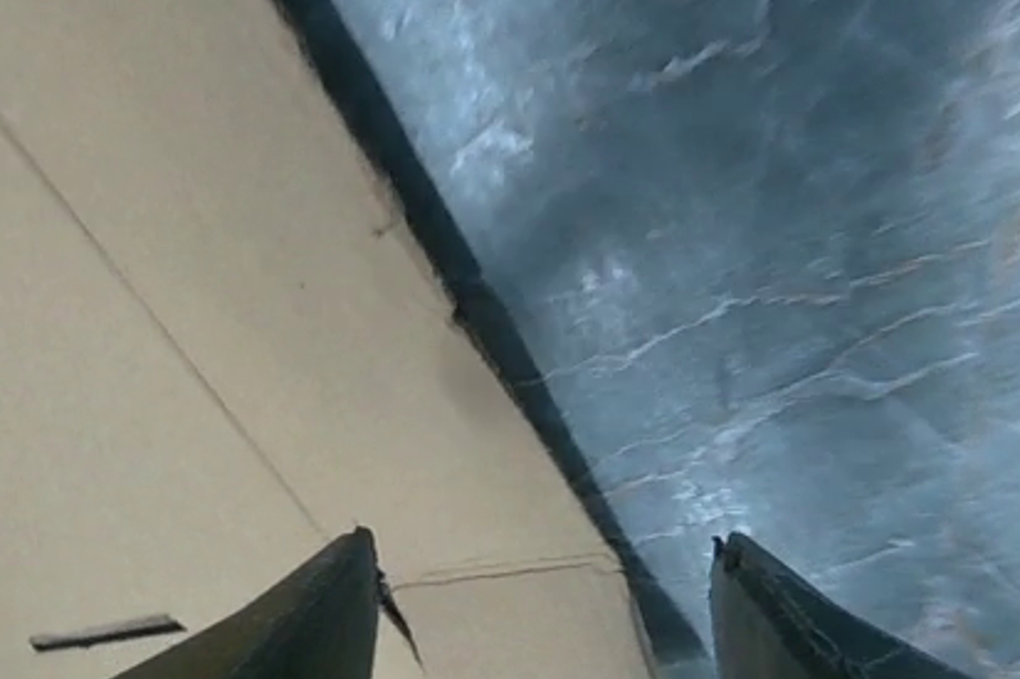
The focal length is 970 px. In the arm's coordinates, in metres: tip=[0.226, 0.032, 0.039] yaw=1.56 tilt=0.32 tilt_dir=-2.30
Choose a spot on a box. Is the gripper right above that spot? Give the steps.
Box: pixel (112, 341)
Spot straight below the gripper: (584, 436)
Error right in the image ≈ -0.092 m
Error up in the image ≈ 0.006 m
Image right, in the arm's axes = (cos(yaw), sin(yaw)) = (cos(1.56), sin(1.56)) = (0.011, 1.000)
Image up, in the arm's axes = (-sin(yaw), cos(yaw)) = (-1.000, 0.011)
Move = error right × image right + error up × image up = -0.092 × (0.011, 1.000) + 0.006 × (-1.000, 0.011) = (-0.007, -0.092) m
New position = tip + move = (0.226, 0.032) + (-0.007, -0.092) = (0.219, -0.060) m
Distance to move = √((-0.007)² + (-0.092)²) = 0.092 m
Lined up (within 0.02 m)? 0.092 ≥ 0.02, so no
